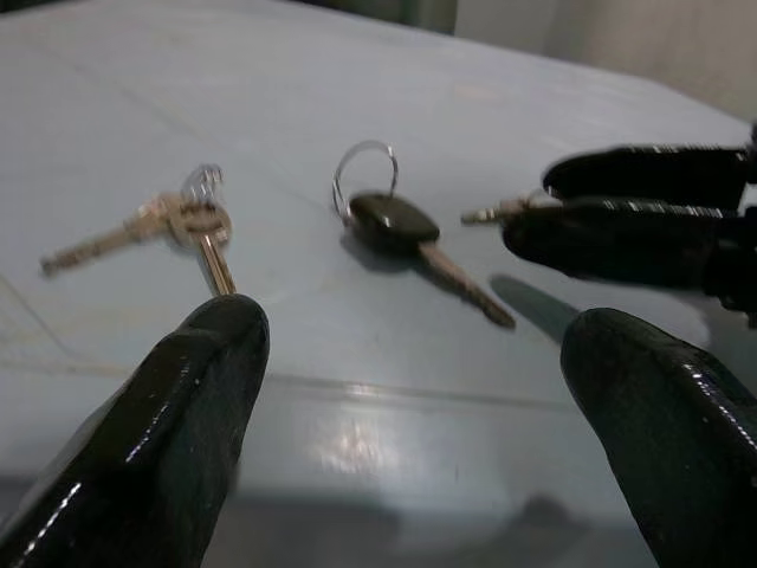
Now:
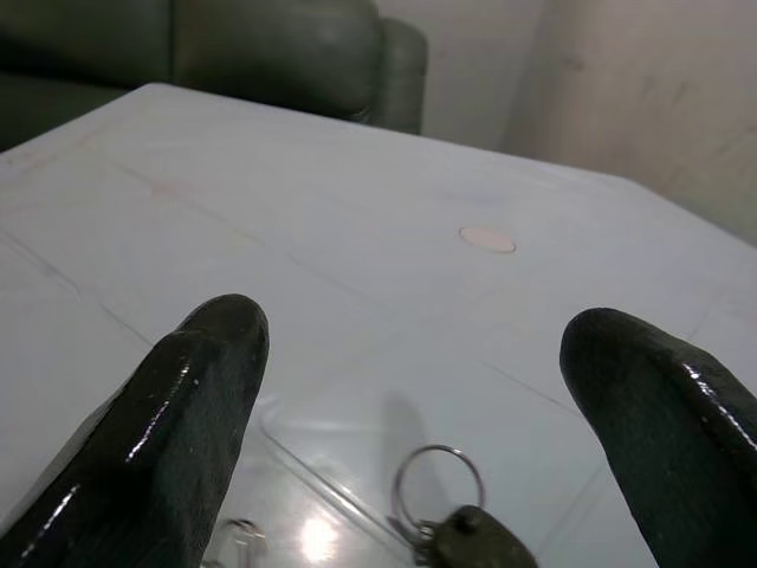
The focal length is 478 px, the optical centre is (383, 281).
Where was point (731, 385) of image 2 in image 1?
on the gripper
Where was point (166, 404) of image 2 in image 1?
on the gripper
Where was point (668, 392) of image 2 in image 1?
on the gripper
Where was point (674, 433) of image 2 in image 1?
on the gripper
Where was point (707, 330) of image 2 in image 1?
hidden
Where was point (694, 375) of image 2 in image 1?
on the gripper
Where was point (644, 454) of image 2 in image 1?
on the gripper
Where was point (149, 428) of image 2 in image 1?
on the gripper
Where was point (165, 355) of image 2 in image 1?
on the gripper
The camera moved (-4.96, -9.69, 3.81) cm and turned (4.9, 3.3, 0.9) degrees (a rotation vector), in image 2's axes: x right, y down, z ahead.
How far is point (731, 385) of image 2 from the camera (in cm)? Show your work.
In image 1: it moves with the camera, so can't triangulate
Estimated depth ≈ 6.7 cm
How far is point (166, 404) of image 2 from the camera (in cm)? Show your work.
In image 1: it moves with the camera, so can't triangulate
Estimated depth ≈ 6.2 cm
